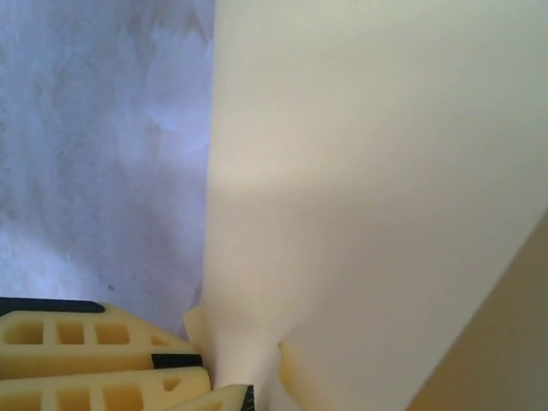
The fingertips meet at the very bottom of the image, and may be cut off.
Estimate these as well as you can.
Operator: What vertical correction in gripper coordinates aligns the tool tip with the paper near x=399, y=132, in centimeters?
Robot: 5.8 up
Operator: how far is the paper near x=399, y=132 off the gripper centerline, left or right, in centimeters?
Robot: 2.3 to the right
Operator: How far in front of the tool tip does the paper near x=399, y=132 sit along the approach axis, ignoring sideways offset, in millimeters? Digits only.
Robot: 12
